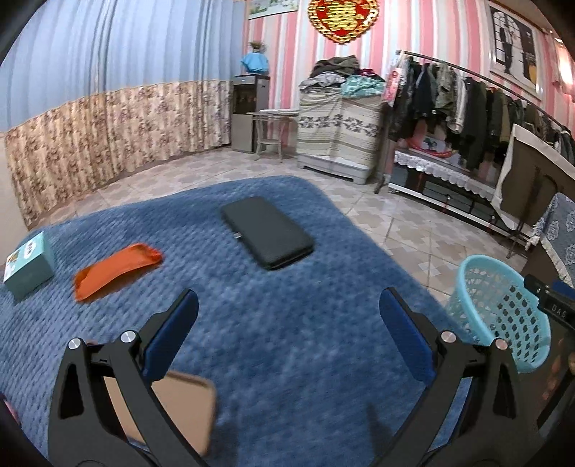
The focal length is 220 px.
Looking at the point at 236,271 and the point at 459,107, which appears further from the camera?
the point at 459,107

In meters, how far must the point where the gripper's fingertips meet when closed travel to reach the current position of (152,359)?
0.088

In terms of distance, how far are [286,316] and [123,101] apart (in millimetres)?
2453

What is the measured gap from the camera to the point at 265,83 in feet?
7.643

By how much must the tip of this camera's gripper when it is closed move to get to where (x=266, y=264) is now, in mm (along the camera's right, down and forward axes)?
(-25, 6, 124)

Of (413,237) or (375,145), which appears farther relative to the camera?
(375,145)

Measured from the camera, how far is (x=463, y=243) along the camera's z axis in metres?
1.256

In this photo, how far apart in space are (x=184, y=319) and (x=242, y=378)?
0.326 feet

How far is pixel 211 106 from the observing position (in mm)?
2373

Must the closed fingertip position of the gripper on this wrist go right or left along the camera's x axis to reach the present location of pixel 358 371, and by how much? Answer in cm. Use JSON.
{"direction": "right", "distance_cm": 6.2}

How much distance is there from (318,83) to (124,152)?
203.7 centimetres

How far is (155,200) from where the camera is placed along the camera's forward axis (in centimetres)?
35.6

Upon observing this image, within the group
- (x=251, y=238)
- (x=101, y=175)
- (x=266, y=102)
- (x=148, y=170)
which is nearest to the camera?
(x=251, y=238)

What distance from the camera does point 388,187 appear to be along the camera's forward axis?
190.6cm

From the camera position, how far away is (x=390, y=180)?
1.860 meters

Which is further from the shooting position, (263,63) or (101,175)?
(263,63)

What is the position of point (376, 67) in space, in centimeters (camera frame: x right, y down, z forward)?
(90.7, -165.2, 170.0)

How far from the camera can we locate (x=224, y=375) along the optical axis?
0.148 m

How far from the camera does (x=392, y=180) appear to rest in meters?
1.851

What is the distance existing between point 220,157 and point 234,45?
1.622m

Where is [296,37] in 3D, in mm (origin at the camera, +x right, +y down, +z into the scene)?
(109, -2276, 1916)

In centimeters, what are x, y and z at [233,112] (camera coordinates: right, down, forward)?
(-69.9, -151.7, 255.3)

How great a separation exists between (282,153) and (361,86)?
127.3 cm

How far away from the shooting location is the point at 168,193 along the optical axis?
1.576 m

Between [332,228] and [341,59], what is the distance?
2076mm

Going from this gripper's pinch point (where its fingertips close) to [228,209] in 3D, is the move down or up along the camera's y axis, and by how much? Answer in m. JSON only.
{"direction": "up", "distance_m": 0.065}

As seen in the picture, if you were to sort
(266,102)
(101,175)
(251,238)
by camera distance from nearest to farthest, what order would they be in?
(251,238)
(101,175)
(266,102)
